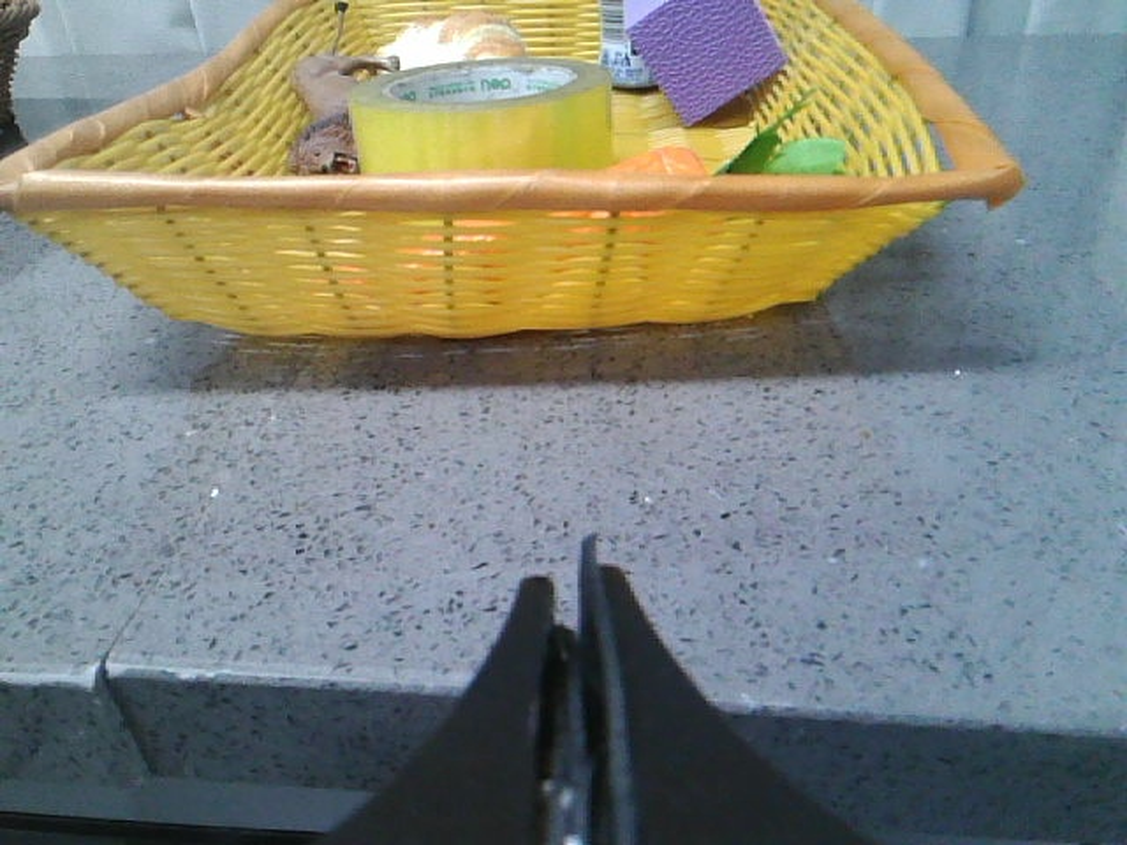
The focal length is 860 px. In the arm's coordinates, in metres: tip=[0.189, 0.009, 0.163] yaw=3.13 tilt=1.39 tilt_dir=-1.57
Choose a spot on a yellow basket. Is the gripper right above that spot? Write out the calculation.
Yellow basket: pixel (529, 264)
Going straight down, the gripper lands: below the image
Gap right in the image ≈ -0.013 m
Gap up in the image ≈ 0.164 m
Image right, in the arm's axes = (cos(yaw), sin(yaw)) = (cos(3.13), sin(3.13)) = (-1.000, 0.012)
Image up, in the arm's axes = (-sin(yaw), cos(yaw)) = (-0.012, -1.000)
Move = gap right × image right + gap up × image up = -0.013 × (-1.000, 0.012) + 0.164 × (-0.012, -1.000) = (0.011, -0.164) m
Goal = tip + move = (0.189, 0.009) + (0.011, -0.164) = (0.200, -0.155) m
Distance to move = √(0.011² + (-0.164)²) = 0.164 m
Lined up (within 0.02 m)? 0.164 ≥ 0.02, so no
